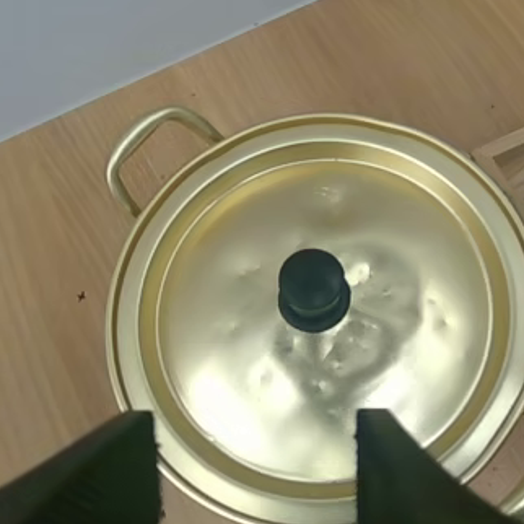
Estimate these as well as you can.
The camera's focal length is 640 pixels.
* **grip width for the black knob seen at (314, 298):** 25mm
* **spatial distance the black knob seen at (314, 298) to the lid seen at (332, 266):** 13mm
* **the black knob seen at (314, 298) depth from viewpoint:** 219mm
